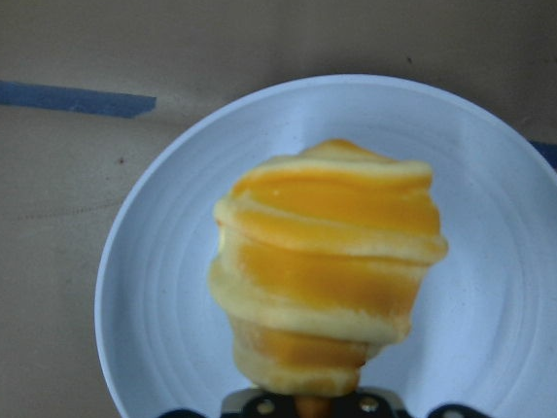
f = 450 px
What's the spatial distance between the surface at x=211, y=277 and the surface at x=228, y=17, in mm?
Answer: Around 117 mm.
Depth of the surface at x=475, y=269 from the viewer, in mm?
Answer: The depth is 202 mm.
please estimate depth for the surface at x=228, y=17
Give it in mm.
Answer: 184 mm, roughly.
